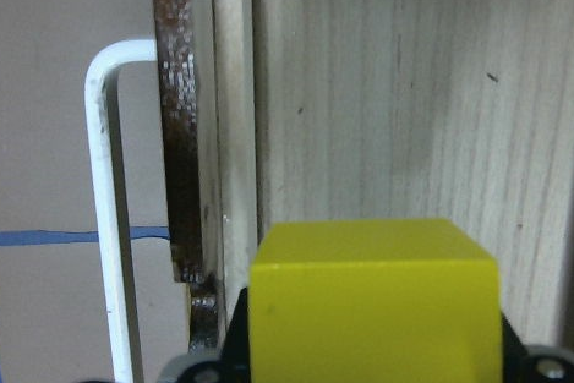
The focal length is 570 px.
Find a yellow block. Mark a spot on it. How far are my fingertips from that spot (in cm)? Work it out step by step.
Where the fingertips would meet: pixel (361, 315), depth ≈ 16.0 cm
Yellow block: pixel (372, 311), depth ≈ 11.5 cm
Forward = object depth - fingertip depth = 11.5 - 16.0 = -4.5 cm
Right of the fingertips ≈ -0.1 cm
Down from the fingertips ≈ -1.7 cm
Total distance = sqrt(forward^2 + right^2 + down^2) = sqrt((-4.5)^2 + (-0.1)^2 + (-1.7)^2) = 4.8 cm
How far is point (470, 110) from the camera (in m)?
0.226
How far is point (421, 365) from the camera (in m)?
0.115
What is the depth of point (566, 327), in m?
0.257
